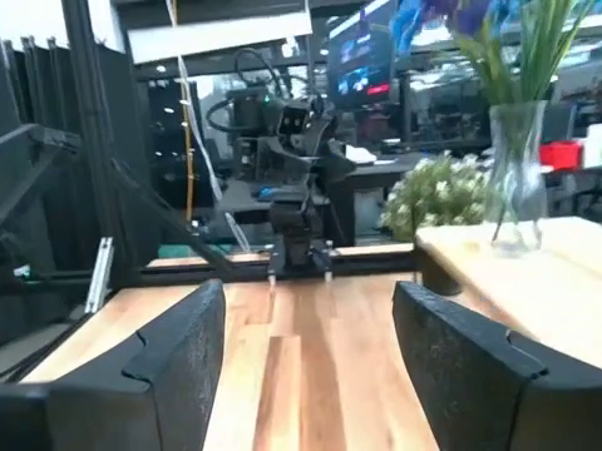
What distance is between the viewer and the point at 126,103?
3105 millimetres

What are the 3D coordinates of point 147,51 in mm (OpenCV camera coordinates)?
(-1330, -1502, 3416)

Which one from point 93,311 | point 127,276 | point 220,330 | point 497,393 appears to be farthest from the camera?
point 127,276

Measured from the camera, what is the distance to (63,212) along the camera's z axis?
266.3 centimetres

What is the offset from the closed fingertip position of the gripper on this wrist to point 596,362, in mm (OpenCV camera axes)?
(154, 55, 115)

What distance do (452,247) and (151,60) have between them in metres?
3.633

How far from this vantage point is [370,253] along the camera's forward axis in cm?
85.0

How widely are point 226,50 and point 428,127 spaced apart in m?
1.901

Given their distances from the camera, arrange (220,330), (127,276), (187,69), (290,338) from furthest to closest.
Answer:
(187,69) > (127,276) > (290,338) > (220,330)

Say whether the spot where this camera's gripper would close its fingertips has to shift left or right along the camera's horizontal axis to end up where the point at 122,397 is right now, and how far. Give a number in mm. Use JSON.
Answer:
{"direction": "left", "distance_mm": 26}

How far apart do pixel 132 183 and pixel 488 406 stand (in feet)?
2.573

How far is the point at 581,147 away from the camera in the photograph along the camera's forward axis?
227.2 centimetres

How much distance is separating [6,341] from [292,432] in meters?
2.656

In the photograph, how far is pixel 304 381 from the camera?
468 mm

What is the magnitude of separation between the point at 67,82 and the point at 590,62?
4.237 metres

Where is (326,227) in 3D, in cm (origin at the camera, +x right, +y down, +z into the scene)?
(7.9, 0.6, 129.1)

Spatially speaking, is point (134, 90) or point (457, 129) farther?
point (457, 129)

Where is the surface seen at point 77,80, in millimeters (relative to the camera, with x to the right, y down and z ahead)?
(-401, -260, 699)

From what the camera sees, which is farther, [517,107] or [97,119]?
[97,119]

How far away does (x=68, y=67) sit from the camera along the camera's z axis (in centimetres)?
262.8

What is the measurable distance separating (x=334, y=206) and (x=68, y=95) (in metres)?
2.322

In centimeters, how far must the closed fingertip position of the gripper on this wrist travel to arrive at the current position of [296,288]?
64.3

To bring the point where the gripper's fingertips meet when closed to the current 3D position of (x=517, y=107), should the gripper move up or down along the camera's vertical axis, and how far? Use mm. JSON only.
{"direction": "up", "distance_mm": 125}

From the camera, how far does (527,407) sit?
6.0 centimetres

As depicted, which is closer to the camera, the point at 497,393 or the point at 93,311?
the point at 497,393

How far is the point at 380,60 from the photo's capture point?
1243 mm

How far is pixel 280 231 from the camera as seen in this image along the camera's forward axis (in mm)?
787
